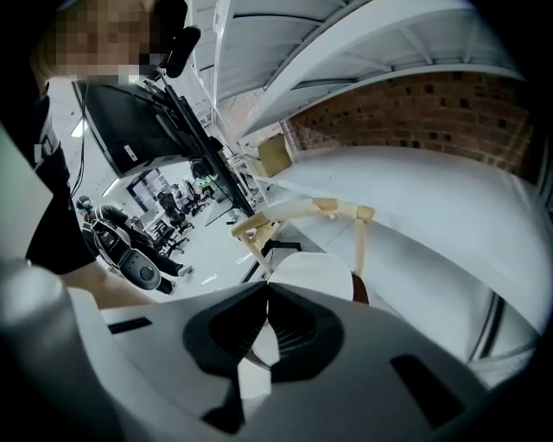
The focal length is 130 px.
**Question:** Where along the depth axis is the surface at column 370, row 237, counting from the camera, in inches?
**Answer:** 26.8 inches

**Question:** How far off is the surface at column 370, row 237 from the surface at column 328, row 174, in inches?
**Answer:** 18.5 inches

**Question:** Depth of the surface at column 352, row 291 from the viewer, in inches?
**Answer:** 13.0 inches

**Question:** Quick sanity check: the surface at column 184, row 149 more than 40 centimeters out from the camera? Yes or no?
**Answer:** yes

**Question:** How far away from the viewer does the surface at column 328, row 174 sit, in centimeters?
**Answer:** 56.7 centimeters

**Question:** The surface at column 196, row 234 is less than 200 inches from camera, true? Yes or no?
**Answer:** yes

